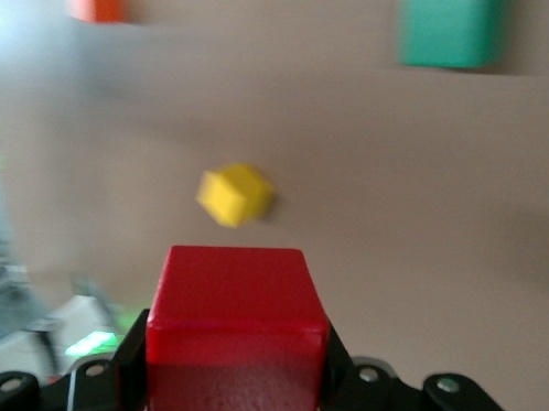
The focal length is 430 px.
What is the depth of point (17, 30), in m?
0.854
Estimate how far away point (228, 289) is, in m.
0.128
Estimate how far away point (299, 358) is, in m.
0.115
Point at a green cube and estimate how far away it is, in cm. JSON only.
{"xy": [452, 26], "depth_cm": 25.8}
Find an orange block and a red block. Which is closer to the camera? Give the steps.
Orange block: at (92, 2), depth ≈ 56.0 cm
Red block: at (238, 322), depth ≈ 11.3 cm
Comparison: 11.3 < 56.0
Closer to the camera: red block
